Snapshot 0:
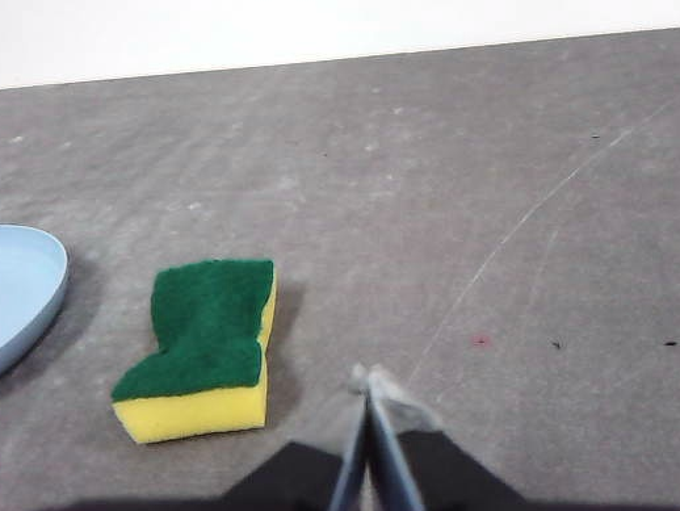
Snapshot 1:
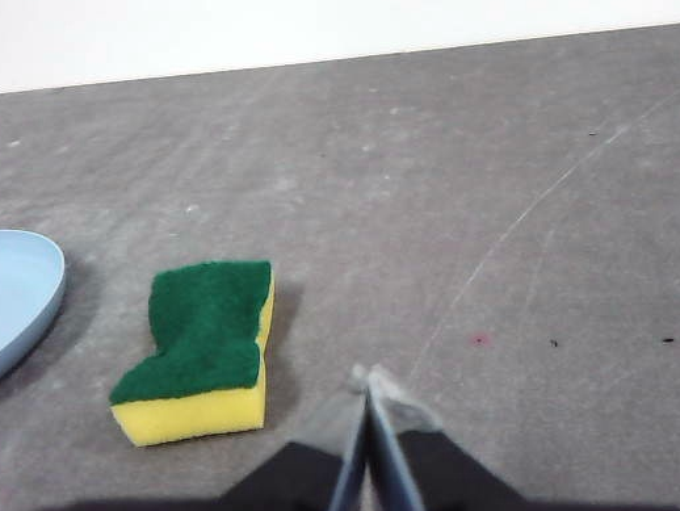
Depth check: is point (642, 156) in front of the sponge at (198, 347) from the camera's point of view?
No
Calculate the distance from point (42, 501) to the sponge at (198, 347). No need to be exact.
Roughly 9 centimeters
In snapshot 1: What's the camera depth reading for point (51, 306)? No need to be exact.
Roughly 37 centimeters
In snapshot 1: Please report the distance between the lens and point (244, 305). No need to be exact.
Roughly 32 centimeters
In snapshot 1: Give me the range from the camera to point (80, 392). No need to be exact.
Roughly 33 centimeters
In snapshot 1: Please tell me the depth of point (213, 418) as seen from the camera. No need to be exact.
Roughly 27 centimeters
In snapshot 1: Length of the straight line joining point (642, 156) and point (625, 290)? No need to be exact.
Roughly 17 centimeters
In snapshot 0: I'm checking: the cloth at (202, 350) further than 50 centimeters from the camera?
No
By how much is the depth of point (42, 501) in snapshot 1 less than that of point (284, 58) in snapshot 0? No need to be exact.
52 centimeters
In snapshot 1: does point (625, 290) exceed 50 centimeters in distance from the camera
No
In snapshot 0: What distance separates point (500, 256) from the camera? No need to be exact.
Roughly 37 centimeters
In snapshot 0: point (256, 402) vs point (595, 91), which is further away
Point (595, 91)
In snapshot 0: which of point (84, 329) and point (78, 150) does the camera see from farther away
Point (78, 150)
